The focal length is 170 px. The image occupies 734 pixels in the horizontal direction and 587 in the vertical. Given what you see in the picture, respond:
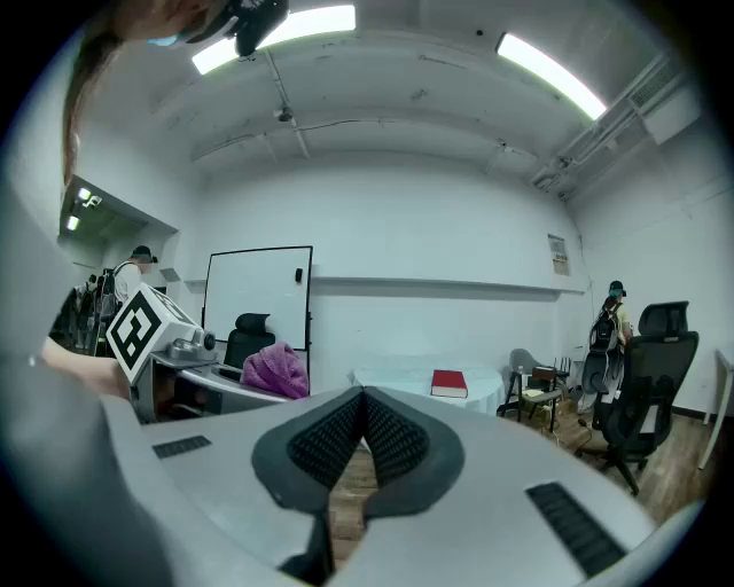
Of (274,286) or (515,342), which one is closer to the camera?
(274,286)

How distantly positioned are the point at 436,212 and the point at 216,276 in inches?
88.08

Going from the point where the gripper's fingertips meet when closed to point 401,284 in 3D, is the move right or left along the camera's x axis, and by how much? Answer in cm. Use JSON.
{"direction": "right", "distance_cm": 33.4}

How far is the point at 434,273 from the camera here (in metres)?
1.479

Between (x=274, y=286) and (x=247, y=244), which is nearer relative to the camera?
(x=274, y=286)

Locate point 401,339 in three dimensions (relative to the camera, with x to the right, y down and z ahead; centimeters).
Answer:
(32.3, 39.0, 157.5)

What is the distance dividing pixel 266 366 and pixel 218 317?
1.736 m

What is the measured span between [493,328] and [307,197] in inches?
92.85

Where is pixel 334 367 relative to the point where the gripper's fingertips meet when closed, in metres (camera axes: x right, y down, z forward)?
(-0.305, 0.600, 1.447)

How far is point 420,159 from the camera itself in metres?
1.629

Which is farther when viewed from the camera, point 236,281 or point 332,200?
point 332,200

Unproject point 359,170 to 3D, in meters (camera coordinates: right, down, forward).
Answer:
(-0.084, -1.374, 1.604)

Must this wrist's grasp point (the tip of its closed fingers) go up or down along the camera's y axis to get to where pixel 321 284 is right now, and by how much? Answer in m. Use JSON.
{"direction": "up", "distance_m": 0.181}

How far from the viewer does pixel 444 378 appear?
0.813m

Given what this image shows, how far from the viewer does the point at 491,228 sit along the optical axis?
1544mm

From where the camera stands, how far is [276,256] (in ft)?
4.406

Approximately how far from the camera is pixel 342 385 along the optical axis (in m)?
1.539

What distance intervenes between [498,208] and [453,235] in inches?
31.13

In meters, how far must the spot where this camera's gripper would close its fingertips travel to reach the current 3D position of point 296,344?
1.327

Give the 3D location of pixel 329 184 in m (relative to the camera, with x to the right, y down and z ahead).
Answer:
(-0.391, -1.190, 1.585)

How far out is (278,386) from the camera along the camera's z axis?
13.6 cm

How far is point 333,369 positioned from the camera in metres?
1.552

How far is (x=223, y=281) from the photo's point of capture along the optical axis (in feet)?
4.374

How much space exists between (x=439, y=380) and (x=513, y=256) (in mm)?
1643
